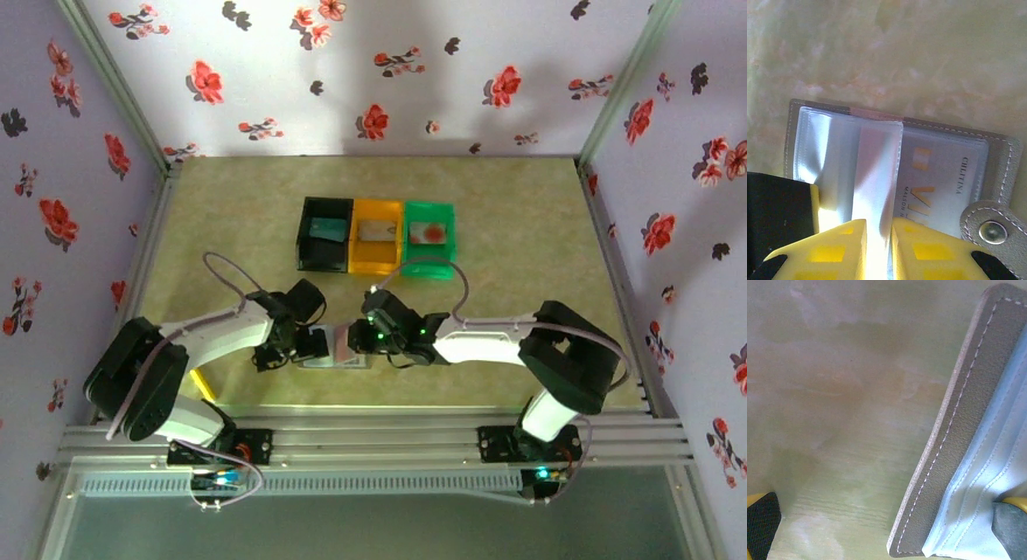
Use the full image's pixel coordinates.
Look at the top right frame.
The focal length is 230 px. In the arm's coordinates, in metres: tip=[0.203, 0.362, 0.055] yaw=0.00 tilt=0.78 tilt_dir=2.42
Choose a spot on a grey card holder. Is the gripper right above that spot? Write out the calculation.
Grey card holder: pixel (1001, 157)
Spot straight below the gripper: (916, 211)
Offset right in the image ≈ 0.040 m
Offset up in the image ≈ 0.028 m
Image right, in the arm's axes = (cos(yaw), sin(yaw)) = (cos(0.00), sin(0.00)) = (1.000, 0.000)
Image up, in the arm's axes = (-sin(yaw), cos(yaw)) = (0.000, 1.000)
Move = offset right · image right + offset up · image up = 0.040 · (1.000, 0.000) + 0.028 · (0.000, 1.000) = (0.040, 0.028) m
Goal = tip + move = (0.203, 0.362) + (0.040, 0.028) = (0.243, 0.390) m
Distance to move = √(0.040² + 0.028²) = 0.049 m
Lined up (within 0.02 m)? 0.049 ≥ 0.02, so no
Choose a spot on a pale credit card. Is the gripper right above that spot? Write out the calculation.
Pale credit card: pixel (943, 169)
Spot straight below the gripper: (916, 211)
Offset right in the image ≈ 0.015 m
Offset up in the image ≈ 0.022 m
Image right, in the arm's axes = (cos(yaw), sin(yaw)) = (cos(0.00), sin(0.00)) = (1.000, 0.000)
Image up, in the arm's axes = (-sin(yaw), cos(yaw)) = (0.000, 1.000)
Move = offset right · image right + offset up · image up = 0.015 · (1.000, 0.000) + 0.022 · (0.000, 1.000) = (0.015, 0.022) m
Goal = tip + move = (0.203, 0.362) + (0.015, 0.022) = (0.218, 0.384) m
Distance to move = √(0.015² + 0.022²) = 0.027 m
Lined up (within 0.02 m)? 0.027 ≥ 0.02, so no
